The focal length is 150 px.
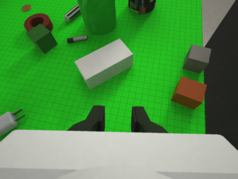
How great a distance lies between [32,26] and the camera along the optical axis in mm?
354

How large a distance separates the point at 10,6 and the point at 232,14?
0.95 meters

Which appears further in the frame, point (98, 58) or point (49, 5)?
point (49, 5)

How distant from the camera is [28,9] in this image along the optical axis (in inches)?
15.44

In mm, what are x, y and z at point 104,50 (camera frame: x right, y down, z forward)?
(-27, -71, 276)

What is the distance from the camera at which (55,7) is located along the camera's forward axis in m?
0.39

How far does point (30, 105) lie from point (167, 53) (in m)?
0.28

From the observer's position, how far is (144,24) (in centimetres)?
35.1

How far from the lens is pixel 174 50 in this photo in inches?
12.39

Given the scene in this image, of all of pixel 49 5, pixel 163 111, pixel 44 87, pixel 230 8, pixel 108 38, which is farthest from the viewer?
pixel 230 8

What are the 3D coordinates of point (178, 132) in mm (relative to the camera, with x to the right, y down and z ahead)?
(95, 68, 243)

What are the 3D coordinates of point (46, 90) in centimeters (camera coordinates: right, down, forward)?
(-13.7, 0.2, 28.7)

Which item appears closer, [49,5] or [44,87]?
[44,87]

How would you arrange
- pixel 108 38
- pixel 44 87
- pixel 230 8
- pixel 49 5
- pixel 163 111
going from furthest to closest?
pixel 230 8, pixel 49 5, pixel 108 38, pixel 44 87, pixel 163 111

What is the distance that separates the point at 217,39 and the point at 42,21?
3.055 ft

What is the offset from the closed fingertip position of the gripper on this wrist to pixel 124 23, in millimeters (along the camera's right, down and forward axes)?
(13, -178, 224)

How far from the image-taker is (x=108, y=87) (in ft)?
0.93

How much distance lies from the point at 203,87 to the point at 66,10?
36.3 centimetres

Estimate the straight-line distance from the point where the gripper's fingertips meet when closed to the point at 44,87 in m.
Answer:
0.22

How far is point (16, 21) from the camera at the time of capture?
0.38 metres

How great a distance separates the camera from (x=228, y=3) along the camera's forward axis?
170.8cm

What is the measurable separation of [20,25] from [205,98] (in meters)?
0.95

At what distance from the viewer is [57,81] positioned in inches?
11.60

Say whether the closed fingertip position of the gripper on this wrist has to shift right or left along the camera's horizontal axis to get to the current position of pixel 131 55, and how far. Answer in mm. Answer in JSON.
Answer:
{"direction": "right", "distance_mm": 22}

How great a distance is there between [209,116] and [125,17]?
0.73m

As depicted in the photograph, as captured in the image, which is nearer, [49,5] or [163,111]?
[163,111]
